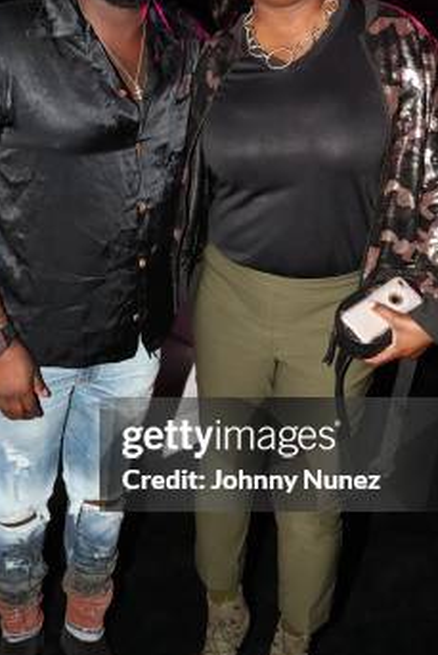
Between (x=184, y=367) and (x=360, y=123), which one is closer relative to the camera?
(x=360, y=123)

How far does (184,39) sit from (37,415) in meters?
0.95

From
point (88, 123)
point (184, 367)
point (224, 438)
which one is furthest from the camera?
point (184, 367)

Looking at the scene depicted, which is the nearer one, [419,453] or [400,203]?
[400,203]

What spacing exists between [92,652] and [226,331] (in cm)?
100

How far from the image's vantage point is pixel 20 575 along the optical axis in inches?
84.7

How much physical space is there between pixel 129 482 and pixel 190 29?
6.02ft

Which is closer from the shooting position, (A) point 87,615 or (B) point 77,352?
(B) point 77,352

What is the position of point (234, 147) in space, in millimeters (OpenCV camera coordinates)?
(33, -388, 1792)

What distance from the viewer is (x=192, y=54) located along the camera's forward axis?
1.96m

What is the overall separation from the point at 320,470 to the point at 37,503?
0.70 m

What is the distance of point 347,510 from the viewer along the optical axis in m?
3.22

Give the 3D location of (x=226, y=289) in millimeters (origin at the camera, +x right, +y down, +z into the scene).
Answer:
(18, -90, 1955)

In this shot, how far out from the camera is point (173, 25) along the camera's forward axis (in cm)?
200

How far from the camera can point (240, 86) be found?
1812mm

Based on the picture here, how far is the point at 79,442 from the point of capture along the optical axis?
213cm

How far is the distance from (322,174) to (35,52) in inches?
25.5

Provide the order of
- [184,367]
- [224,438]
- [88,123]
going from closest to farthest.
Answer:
[88,123]
[224,438]
[184,367]

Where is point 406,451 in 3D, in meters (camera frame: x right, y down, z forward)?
(0.79, 0.52, 3.62)

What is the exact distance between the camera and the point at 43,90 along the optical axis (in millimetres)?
1680

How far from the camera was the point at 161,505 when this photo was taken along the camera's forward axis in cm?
316

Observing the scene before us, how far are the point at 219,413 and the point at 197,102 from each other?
2.43ft

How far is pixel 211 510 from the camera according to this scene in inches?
84.3
